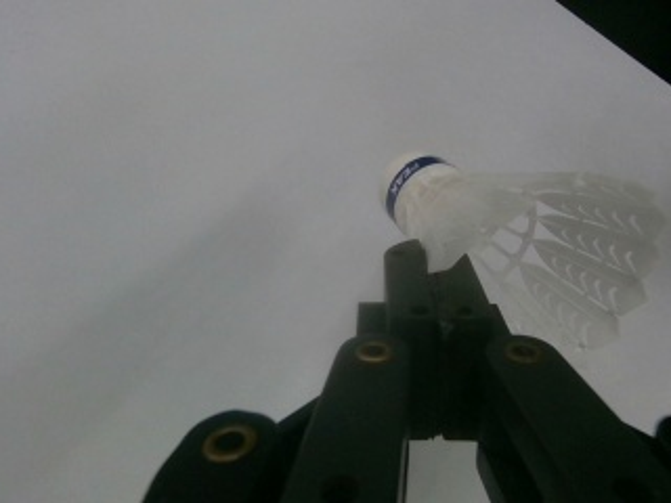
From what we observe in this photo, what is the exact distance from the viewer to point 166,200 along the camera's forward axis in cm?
20.7

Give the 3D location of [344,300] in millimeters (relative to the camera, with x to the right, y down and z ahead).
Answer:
(5, 22, 204)

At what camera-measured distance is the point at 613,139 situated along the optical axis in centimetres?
30.9

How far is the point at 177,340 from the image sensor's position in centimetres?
18.1

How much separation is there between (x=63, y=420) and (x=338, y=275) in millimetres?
114

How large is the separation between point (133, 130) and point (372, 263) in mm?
127

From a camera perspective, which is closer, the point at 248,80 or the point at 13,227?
the point at 13,227

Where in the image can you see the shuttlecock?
[518, 237]

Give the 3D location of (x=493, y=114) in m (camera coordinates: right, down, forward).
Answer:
(0.104, -0.090, 0.290)

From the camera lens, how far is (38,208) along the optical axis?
192mm

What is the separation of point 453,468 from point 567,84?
288 millimetres

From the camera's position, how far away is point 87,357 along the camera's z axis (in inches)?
6.73

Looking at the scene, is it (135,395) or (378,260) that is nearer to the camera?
(135,395)

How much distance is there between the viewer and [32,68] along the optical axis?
22.2 centimetres

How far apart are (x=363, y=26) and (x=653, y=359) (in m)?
0.266

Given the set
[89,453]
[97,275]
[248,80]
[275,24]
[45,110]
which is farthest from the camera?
[275,24]

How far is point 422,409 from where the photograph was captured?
80 mm

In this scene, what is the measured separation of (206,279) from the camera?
0.194m
